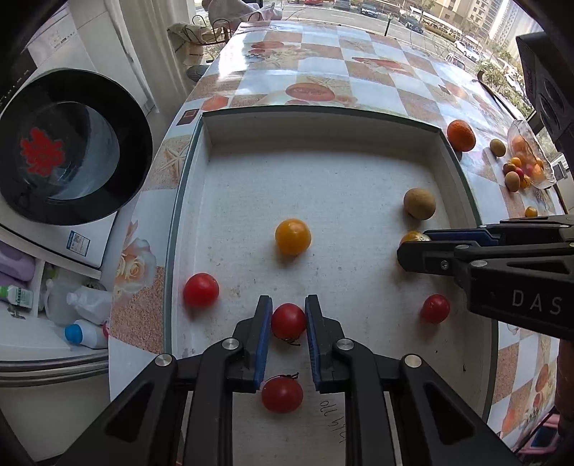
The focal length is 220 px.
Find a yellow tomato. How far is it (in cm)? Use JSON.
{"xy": [293, 237], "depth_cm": 12.6}
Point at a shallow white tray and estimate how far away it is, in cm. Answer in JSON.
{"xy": [323, 140], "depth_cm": 17.1}
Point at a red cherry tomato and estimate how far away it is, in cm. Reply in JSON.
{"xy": [288, 322], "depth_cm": 11.3}
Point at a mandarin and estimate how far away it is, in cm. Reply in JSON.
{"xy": [461, 135], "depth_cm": 16.4}
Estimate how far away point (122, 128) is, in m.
0.314
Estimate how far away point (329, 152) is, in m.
0.168
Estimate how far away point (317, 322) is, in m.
0.095
